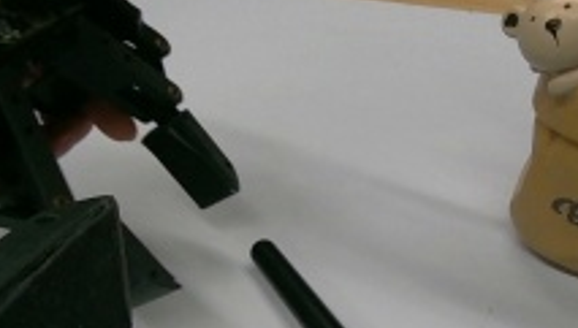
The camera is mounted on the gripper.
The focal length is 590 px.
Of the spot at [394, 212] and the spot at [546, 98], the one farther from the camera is the spot at [394, 212].
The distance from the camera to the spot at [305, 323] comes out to 209 millimetres.
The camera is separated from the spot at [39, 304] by 71 millimetres.
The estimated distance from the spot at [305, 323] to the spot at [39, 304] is 149 millimetres.
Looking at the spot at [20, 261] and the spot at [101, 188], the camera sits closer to the spot at [20, 261].
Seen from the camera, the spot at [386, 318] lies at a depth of 212 millimetres.
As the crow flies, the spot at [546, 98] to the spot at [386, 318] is 96 millimetres.
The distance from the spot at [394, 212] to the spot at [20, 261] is 207 millimetres.
